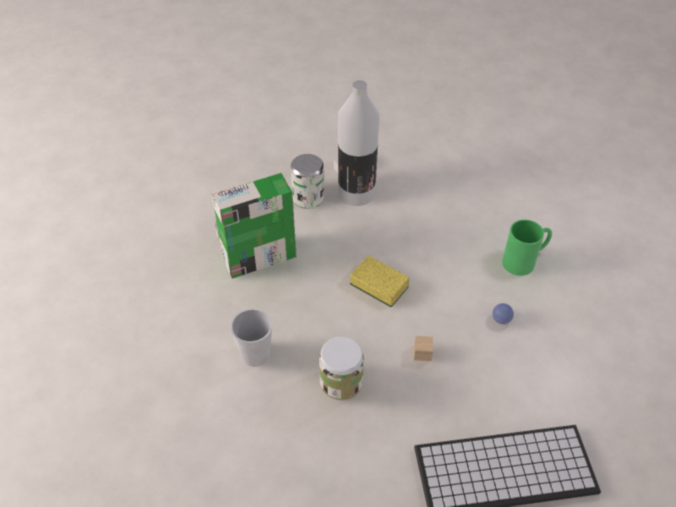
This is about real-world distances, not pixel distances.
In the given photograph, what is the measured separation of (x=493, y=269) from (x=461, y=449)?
44.4cm

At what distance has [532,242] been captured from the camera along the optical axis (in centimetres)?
166.1

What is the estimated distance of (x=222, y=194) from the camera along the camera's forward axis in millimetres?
1531

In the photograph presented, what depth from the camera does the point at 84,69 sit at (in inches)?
83.77

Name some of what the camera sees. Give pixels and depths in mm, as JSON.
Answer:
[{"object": "can", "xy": [308, 181], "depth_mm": 1715}, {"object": "sponge", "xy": [379, 280], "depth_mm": 1608}]

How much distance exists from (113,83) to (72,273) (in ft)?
2.17

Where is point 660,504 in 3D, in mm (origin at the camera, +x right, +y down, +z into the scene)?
(554, 432, 1332)

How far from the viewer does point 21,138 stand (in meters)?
1.94

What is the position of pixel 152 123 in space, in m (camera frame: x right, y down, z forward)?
(-0.474, -0.331, 1.981)

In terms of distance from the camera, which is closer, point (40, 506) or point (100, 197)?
point (40, 506)

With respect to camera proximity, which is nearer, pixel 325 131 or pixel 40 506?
pixel 40 506

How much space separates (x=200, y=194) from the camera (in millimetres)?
1816

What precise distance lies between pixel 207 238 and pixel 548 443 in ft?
2.74

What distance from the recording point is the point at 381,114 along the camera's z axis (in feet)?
6.58

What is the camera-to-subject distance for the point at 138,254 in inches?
66.75

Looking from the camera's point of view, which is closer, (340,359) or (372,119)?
(340,359)

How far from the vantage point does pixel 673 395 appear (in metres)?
1.47

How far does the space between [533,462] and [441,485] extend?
6.74 inches
